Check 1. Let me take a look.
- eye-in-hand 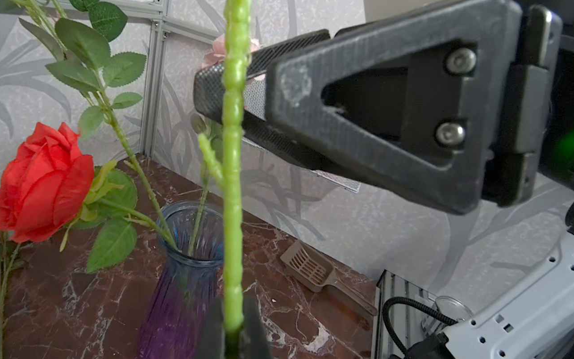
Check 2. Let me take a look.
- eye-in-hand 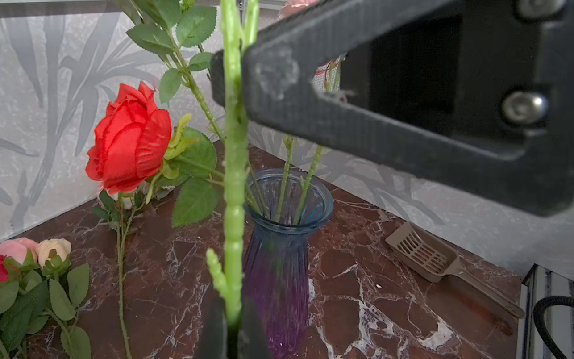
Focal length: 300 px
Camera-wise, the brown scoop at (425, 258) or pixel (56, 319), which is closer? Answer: pixel (56, 319)
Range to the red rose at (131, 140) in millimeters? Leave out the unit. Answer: 193
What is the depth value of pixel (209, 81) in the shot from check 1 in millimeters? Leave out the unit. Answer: 108
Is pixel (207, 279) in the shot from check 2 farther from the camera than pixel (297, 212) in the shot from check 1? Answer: no
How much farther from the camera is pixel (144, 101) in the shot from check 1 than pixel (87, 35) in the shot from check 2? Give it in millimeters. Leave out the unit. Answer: 318
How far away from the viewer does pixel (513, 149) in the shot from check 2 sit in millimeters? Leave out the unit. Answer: 81
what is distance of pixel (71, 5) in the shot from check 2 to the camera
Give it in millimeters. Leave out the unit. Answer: 443
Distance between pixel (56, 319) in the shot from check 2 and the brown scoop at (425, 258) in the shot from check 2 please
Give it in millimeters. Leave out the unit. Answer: 599
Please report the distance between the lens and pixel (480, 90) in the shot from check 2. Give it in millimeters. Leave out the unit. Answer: 84
